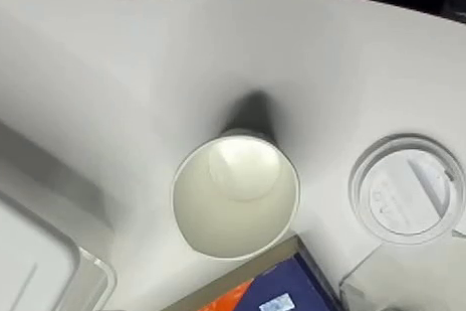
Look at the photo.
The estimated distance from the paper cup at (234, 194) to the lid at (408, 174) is 149 millimeters.
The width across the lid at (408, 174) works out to 89 millimeters.
